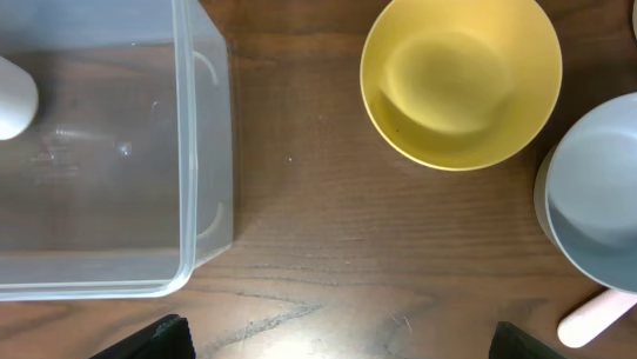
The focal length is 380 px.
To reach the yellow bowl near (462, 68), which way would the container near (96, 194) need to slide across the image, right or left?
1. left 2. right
2
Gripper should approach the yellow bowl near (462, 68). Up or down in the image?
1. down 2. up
2
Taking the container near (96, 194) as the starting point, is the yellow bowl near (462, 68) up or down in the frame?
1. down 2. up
2
